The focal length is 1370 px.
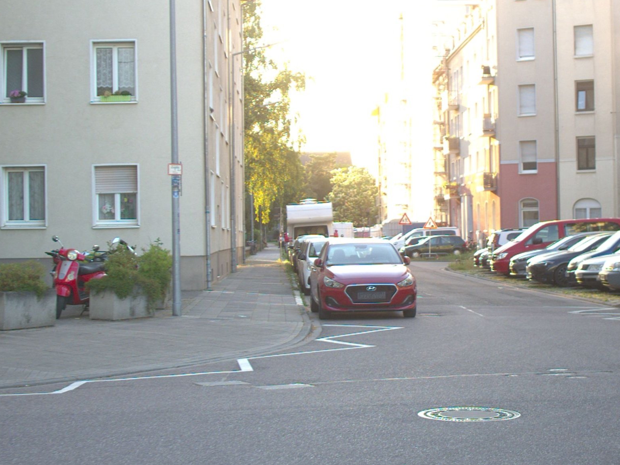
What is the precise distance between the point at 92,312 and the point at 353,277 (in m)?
4.78

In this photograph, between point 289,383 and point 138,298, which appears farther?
point 138,298

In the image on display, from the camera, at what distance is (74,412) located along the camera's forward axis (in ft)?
41.5

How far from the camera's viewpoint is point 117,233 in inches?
1355

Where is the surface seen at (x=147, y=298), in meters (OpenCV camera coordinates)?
(-2.75, 1.10, 23.18)

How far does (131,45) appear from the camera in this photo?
3437cm

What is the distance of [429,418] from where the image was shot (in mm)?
10983

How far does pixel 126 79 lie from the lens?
34.7m

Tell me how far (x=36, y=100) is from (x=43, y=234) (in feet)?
11.0

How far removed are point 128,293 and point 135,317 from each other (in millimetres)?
504

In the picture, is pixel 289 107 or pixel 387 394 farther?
pixel 289 107

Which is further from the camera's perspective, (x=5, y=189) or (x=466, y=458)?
(x=5, y=189)

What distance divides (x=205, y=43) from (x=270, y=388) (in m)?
20.7

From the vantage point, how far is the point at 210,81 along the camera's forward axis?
34398 millimetres

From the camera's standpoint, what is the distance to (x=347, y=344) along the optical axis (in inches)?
830

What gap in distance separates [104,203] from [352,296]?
38.1 ft

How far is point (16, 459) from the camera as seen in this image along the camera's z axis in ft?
30.4

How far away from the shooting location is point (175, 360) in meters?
18.7

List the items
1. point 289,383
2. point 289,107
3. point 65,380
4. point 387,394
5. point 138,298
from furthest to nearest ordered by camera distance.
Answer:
point 289,107
point 138,298
point 65,380
point 289,383
point 387,394

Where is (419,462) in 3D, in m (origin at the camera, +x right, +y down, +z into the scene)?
(0.71, 1.49, 8.98)

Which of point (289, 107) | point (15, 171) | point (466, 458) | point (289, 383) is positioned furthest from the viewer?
point (289, 107)

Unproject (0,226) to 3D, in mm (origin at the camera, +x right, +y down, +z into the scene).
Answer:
(-7734, -158, 34267)

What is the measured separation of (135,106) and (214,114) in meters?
1.99
